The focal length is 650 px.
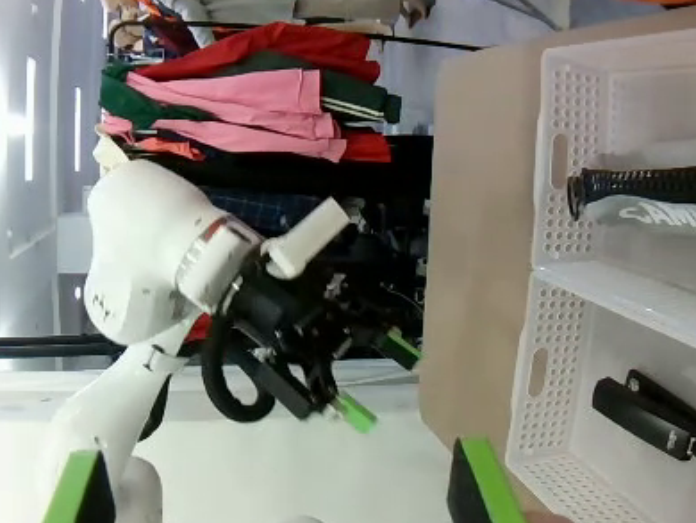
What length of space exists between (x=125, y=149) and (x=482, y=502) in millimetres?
1946

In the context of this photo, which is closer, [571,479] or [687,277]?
[687,277]

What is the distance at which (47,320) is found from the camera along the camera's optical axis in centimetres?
520.5

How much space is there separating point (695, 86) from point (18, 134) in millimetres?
4956

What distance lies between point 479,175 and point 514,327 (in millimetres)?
218

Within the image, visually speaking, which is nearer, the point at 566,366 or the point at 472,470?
the point at 472,470

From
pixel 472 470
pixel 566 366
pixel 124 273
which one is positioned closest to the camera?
pixel 472 470

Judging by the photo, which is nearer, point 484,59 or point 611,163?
point 611,163

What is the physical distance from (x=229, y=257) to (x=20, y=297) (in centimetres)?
461.9

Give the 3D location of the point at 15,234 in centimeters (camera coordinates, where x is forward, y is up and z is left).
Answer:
(440.4, 21.1, 248.0)

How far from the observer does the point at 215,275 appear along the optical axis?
21.32 inches

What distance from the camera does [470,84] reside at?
0.888 metres

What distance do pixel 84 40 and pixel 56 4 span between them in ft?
1.469

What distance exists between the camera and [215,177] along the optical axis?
6.259 ft

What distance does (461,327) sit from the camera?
3.091ft

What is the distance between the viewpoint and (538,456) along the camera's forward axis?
651 millimetres

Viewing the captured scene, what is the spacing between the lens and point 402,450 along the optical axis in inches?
83.66

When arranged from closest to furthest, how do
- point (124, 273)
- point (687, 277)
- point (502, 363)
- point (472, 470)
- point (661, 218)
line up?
point (472, 470), point (661, 218), point (687, 277), point (124, 273), point (502, 363)

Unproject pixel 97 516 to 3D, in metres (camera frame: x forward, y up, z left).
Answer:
(0.111, -0.049, 0.047)

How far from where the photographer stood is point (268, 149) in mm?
1854

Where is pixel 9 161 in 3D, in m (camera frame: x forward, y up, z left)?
(4.307, 0.759, 2.487)

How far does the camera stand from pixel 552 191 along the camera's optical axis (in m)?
0.605

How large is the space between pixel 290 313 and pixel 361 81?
1.493 m
